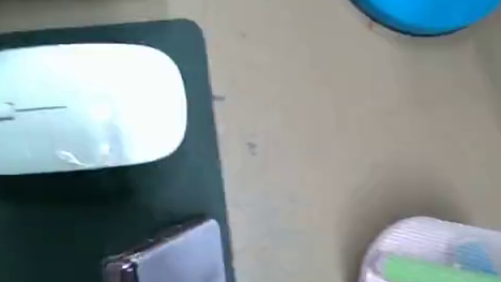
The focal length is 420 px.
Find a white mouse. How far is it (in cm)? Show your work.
Location: (65, 107)
Endpoints: (60, 46), (69, 170)
Span in the image = sqrt((69 - 60)^2 + (170 - 46)^2) = 124 px
Physical span: about 5.6 cm
Distance = focal length * physical span / span in the image = 420 * 5.6 / 124 = 19.0 cm
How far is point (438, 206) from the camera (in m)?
0.256
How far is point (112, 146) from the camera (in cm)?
19.1
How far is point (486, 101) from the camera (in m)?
0.259
